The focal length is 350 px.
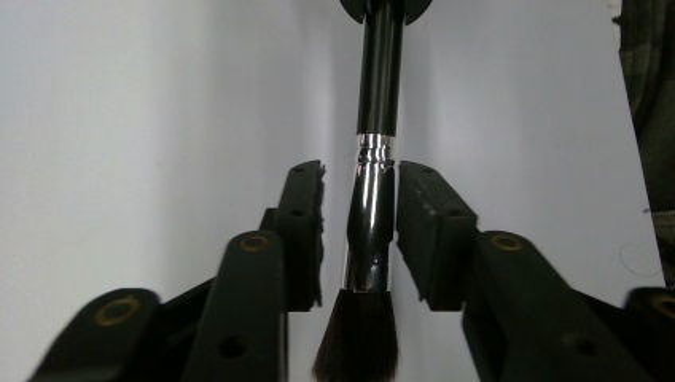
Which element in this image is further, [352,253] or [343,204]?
[343,204]

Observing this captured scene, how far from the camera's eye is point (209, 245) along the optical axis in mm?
136

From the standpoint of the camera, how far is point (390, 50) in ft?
0.30

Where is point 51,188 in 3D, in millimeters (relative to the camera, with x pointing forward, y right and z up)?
(144, -120, 1)

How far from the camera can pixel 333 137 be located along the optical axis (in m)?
0.14

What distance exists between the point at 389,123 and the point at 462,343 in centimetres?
8.6

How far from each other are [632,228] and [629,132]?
3.6 cm

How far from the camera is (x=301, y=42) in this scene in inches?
5.59

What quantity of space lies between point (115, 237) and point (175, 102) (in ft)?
0.20

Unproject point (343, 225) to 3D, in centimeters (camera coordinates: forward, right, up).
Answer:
(12.6, 0.2, -1.2)

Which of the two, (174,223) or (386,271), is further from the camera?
(174,223)

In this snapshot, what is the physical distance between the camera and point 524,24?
0.14m

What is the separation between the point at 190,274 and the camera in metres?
0.14

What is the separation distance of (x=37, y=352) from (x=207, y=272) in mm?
76

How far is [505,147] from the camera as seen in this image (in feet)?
0.43

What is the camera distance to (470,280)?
7.1 cm

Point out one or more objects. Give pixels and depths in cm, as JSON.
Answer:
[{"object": "dark bristles", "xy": [357, 338], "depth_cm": 8.6}, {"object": "shiny metal ferrule", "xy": [370, 231], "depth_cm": 9.0}]
